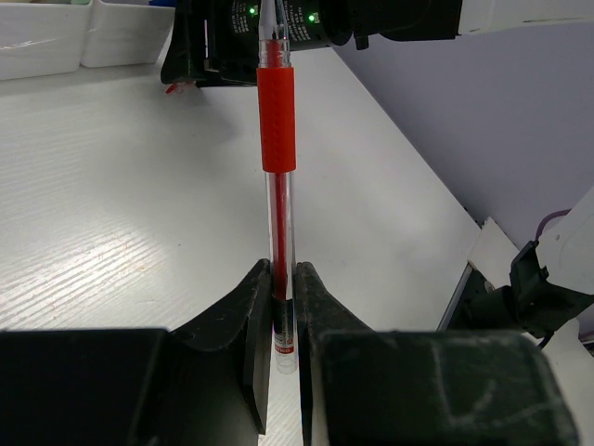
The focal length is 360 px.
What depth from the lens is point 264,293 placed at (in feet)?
0.350

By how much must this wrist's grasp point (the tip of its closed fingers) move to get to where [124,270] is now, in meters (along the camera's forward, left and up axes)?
(0.124, 0.126, -0.016)

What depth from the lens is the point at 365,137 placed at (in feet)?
1.957

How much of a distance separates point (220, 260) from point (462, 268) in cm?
40.8

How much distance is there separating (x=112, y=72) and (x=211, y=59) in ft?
0.378

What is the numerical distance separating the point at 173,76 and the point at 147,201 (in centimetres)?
13.7

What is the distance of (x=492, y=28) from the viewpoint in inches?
9.72

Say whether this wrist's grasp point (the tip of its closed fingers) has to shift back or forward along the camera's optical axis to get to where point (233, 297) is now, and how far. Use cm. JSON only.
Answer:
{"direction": "back", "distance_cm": 4.8}

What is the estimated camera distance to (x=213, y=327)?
3.17 inches

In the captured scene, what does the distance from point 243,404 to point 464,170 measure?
740mm

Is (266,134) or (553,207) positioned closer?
(266,134)

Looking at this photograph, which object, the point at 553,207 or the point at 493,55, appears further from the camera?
the point at 553,207

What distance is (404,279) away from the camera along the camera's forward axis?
18.35 inches

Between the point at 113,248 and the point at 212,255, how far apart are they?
0.080 m

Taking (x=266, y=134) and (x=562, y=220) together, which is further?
(x=562, y=220)

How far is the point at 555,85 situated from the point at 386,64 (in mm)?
290

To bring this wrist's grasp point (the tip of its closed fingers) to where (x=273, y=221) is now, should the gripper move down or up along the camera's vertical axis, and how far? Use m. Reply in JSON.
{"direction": "up", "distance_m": 0.018}

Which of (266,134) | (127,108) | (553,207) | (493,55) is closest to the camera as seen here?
(266,134)

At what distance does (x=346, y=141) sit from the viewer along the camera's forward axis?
0.555 m

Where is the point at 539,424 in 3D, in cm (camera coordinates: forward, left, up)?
(3.1, -2.1, -1.7)

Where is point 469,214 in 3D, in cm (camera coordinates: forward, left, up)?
(73.5, -34.4, 2.8)

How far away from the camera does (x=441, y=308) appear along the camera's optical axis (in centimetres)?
48.1

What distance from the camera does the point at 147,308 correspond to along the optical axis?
269 mm

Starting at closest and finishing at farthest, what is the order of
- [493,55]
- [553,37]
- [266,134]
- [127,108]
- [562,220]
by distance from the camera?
1. [266,134]
2. [127,108]
3. [562,220]
4. [553,37]
5. [493,55]

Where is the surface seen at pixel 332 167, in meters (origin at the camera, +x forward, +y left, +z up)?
(0.499, -0.045, 0.083)

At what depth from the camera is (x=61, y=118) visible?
305mm

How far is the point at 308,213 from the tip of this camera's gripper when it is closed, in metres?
0.278
